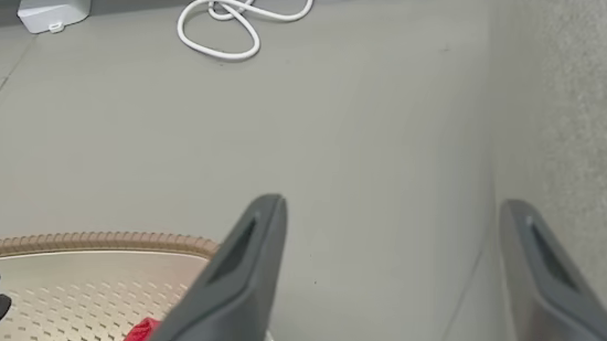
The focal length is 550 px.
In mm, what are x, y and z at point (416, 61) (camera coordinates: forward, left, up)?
(645, -136, 132)

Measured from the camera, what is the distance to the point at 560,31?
196 mm

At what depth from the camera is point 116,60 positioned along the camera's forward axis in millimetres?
782

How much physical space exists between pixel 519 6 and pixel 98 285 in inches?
13.56

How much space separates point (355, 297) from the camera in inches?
18.93

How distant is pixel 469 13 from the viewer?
2.214 feet

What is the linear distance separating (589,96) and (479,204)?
1.152 feet

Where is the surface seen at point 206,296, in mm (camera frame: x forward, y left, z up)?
(84, 14, -19)

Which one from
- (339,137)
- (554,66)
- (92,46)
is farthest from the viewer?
(92,46)

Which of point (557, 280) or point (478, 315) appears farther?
point (478, 315)

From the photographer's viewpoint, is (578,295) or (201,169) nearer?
(578,295)

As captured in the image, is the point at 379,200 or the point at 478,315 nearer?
the point at 478,315

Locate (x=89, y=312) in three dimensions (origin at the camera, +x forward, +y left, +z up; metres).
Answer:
(0.451, 0.165, -0.112)

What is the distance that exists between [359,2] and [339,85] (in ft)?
0.516

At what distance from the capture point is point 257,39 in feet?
2.422

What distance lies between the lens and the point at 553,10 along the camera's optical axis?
20.6 cm

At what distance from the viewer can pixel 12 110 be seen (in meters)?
0.766

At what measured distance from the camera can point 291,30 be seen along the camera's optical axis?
73.3 centimetres

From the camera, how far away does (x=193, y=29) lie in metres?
0.782

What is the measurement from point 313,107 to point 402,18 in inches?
7.12

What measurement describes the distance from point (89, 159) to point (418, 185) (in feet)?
1.263

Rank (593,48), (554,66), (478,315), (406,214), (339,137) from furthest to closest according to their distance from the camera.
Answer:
(339,137) → (406,214) → (478,315) → (554,66) → (593,48)

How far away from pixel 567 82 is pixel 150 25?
72.1 centimetres
